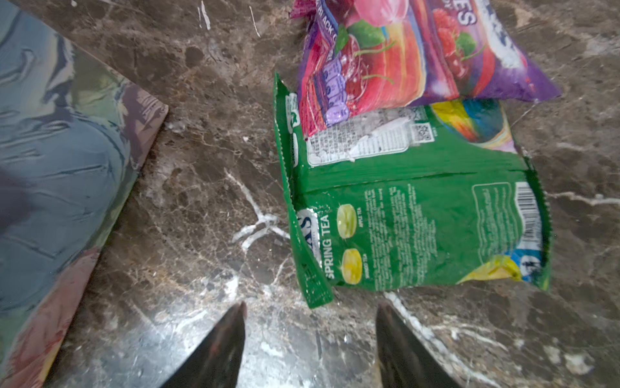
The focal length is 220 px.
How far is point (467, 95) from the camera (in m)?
0.118
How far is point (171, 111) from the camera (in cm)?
17.0
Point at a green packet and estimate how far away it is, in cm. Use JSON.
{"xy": [414, 197], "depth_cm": 11.6}
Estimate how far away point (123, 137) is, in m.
0.130
